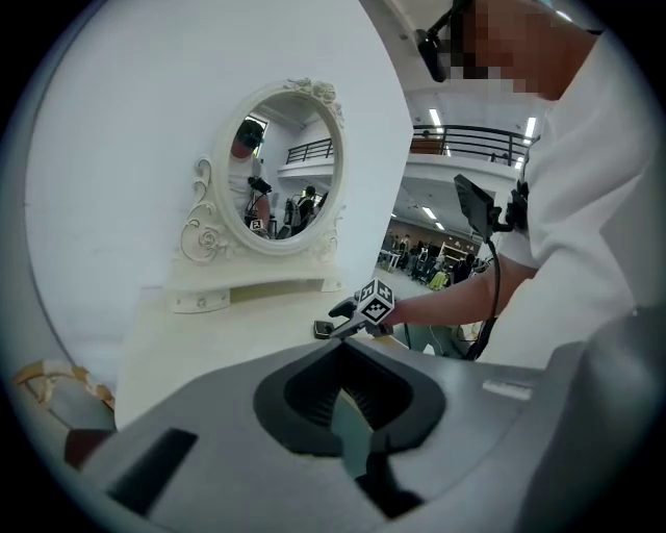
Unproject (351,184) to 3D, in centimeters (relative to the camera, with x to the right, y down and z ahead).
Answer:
(7.6, -42.2, 77.4)

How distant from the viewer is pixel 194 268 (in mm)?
389

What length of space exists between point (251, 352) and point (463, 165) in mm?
3922

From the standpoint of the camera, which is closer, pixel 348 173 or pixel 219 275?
pixel 219 275

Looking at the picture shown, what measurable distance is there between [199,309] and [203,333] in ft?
0.265

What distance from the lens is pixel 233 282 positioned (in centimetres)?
41.3

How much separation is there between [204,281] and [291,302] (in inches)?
12.40

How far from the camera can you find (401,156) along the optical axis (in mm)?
1108

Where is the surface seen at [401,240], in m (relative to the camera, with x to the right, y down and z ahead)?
(2.195, -0.809, 5.107)

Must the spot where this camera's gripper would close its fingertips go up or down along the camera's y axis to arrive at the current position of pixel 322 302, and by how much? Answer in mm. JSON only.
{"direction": "down", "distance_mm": 109}

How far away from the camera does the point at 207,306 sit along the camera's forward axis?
1.204 feet

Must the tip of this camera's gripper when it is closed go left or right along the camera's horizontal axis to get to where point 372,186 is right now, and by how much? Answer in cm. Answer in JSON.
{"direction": "right", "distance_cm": 21.7}

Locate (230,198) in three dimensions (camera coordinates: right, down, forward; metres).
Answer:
(-0.330, -0.206, 0.412)

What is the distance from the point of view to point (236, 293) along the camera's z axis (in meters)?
0.511

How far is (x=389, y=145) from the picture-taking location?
0.929 meters

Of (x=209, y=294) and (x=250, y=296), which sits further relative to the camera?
(x=250, y=296)

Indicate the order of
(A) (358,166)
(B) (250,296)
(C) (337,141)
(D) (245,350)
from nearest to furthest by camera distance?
(D) (245,350) < (B) (250,296) < (C) (337,141) < (A) (358,166)

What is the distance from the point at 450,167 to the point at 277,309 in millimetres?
3813

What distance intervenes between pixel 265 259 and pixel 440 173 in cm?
367.6

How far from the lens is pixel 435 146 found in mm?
2826

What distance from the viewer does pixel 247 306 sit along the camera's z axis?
1.546 feet

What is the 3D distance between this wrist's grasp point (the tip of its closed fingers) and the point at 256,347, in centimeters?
35.0

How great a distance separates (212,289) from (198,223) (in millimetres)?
207

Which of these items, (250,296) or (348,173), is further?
(348,173)

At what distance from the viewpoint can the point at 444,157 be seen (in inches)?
97.32

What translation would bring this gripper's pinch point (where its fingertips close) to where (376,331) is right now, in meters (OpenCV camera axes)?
(0.097, 0.126, 0.283)

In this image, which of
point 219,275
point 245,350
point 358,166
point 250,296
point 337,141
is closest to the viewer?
point 245,350
